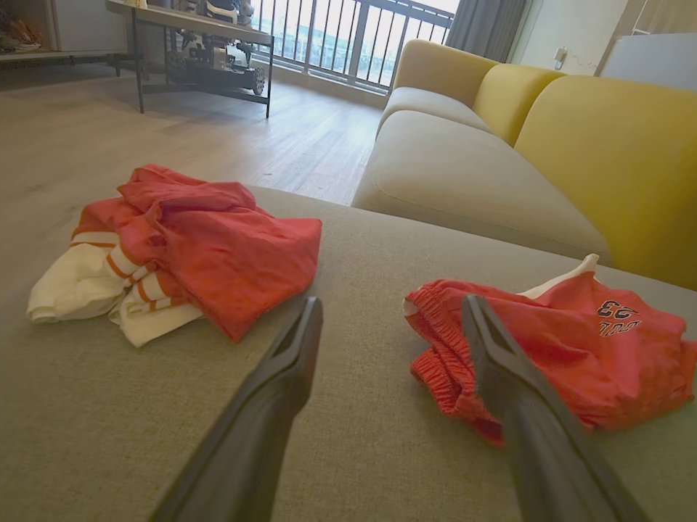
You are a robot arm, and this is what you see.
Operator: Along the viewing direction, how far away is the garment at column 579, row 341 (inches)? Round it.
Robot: 10 in or so.
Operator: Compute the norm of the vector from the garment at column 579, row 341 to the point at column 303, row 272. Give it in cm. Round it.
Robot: It's about 23 cm.
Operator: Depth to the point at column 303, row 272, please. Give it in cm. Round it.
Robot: 30 cm from the camera.
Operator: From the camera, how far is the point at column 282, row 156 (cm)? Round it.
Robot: Roughly 183 cm from the viewpoint.
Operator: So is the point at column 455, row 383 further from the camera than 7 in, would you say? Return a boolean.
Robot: True
